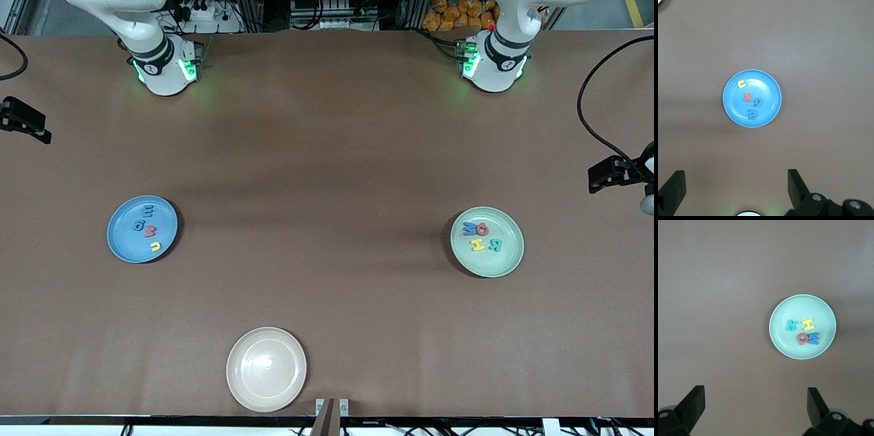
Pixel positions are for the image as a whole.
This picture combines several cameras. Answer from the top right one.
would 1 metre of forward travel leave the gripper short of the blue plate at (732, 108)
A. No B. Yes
A.
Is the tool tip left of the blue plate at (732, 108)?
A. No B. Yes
A.
